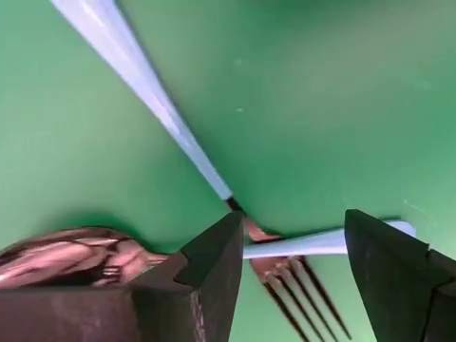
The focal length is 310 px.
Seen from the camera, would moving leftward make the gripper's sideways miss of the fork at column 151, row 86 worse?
No.
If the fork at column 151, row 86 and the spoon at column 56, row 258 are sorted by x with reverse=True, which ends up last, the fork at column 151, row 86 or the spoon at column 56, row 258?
The spoon.
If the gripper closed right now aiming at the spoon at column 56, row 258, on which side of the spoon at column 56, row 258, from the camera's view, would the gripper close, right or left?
Right.
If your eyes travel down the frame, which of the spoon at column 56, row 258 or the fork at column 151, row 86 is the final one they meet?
The spoon.
